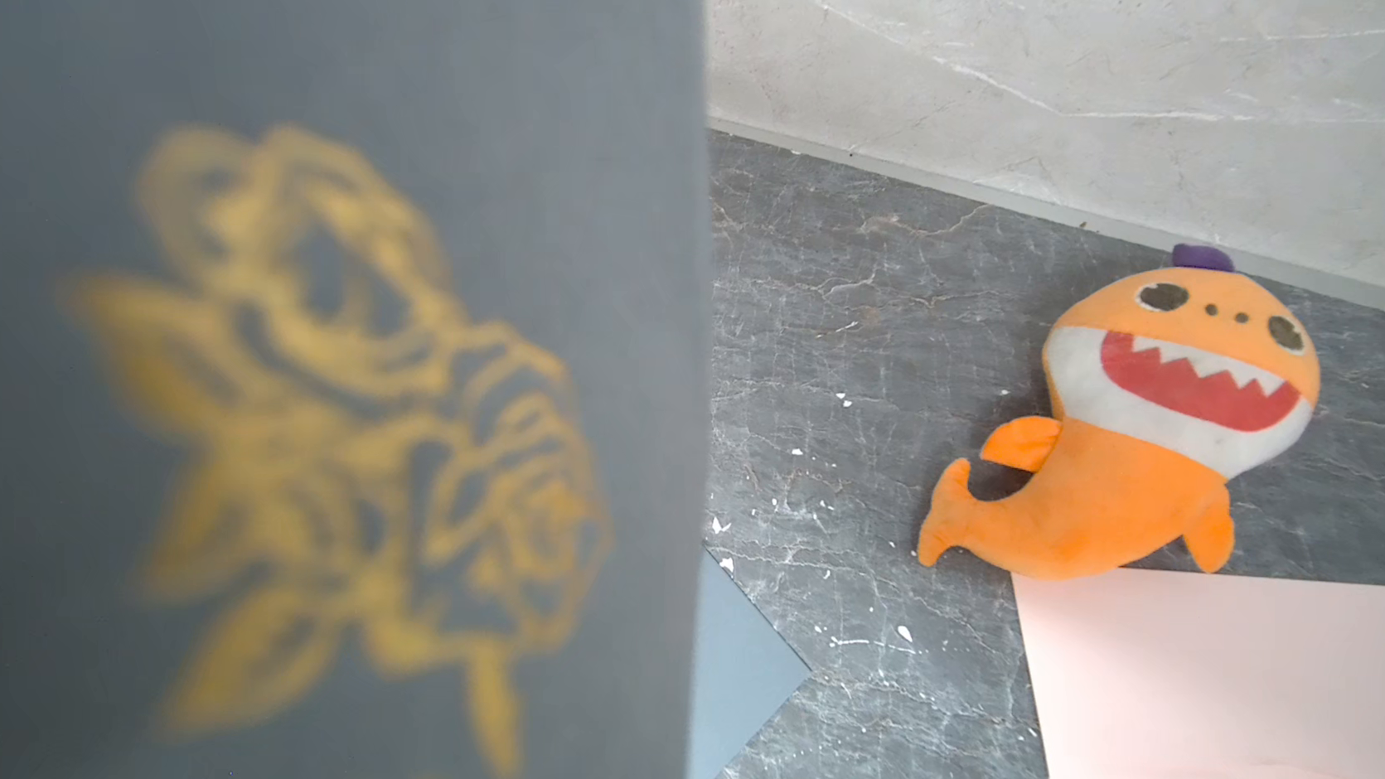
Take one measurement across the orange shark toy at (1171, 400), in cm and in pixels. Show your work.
True size ~ 19.1 cm
Edge pixels: (1039, 577), (1259, 285)
Apparent size = sqrt((1259 - 1039)**2 + (577 - 285)**2) = 366 px
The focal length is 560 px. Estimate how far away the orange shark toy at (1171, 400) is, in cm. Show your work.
Distance = focal length * true size / apparent size = 560 * 19.1 / 366 = 29.2 cm
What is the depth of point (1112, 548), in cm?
29.5
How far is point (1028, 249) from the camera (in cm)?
43.6
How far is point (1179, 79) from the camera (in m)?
0.367
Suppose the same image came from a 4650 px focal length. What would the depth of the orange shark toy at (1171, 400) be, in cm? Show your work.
Distance = focal length * true size / apparent size = 4650 * 19.1 / 366 = 242.7 cm
